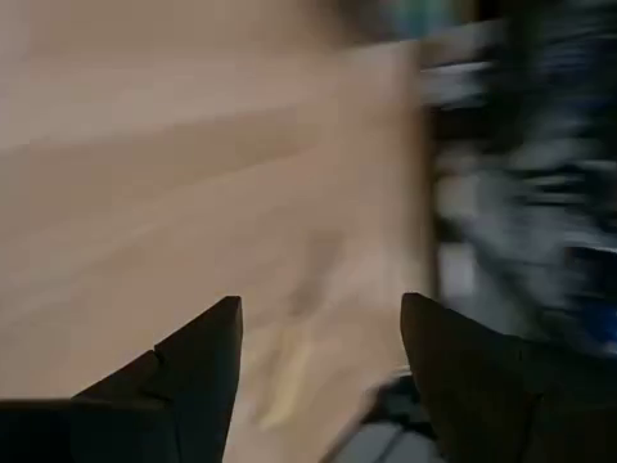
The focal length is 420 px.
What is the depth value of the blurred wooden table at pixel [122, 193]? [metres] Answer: 0.271
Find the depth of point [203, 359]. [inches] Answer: 2.8
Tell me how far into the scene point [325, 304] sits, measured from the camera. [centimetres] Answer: 47.1
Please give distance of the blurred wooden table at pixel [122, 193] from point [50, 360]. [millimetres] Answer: 114
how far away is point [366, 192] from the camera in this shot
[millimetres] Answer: 516
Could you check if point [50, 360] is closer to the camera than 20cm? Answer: nope
